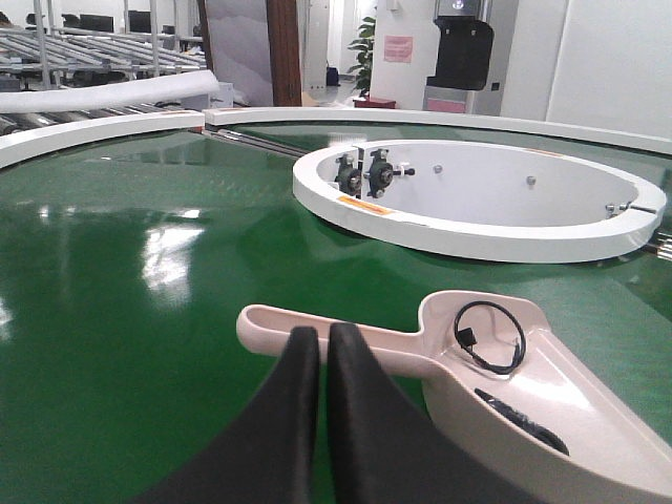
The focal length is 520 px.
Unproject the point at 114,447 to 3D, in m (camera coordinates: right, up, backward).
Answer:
(-0.127, -0.135, -0.321)

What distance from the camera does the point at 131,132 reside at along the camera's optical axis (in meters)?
1.22

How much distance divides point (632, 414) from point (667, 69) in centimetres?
346.5

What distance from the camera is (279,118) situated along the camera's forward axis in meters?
1.55

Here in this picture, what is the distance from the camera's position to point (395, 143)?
1.13 meters

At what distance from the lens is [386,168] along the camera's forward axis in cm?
109.8

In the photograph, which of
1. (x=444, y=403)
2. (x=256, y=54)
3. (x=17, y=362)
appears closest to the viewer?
(x=444, y=403)

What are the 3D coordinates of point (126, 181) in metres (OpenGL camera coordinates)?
(-0.323, 0.078, -0.864)

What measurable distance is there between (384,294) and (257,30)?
168.0cm

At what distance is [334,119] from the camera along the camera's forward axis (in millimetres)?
1638

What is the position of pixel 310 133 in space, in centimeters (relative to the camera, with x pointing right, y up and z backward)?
(-3.1, 25.6, -140.8)

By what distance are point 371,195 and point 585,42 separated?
297.2 centimetres

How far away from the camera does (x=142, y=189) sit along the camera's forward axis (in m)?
0.83

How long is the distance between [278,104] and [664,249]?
61.04 inches

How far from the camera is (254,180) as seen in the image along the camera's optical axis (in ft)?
3.02

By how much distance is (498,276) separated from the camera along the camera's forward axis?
0.59m

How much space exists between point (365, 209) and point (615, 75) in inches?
130.19

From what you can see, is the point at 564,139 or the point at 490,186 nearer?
the point at 490,186

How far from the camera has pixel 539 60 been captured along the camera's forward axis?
3566 millimetres

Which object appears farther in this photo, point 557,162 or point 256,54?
point 256,54

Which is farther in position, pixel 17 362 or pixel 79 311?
pixel 79 311

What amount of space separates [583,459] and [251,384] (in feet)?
0.75

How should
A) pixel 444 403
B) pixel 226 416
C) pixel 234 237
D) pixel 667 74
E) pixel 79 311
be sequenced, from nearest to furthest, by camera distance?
pixel 444 403 → pixel 226 416 → pixel 79 311 → pixel 234 237 → pixel 667 74
